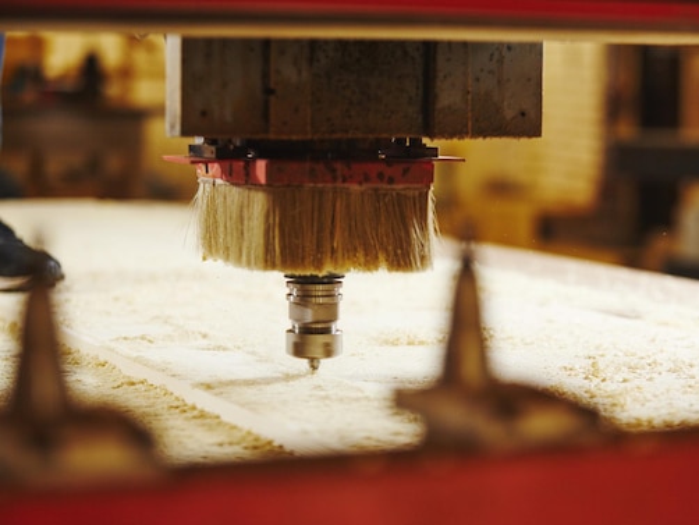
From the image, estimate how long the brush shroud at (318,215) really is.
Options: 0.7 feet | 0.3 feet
0.7 feet
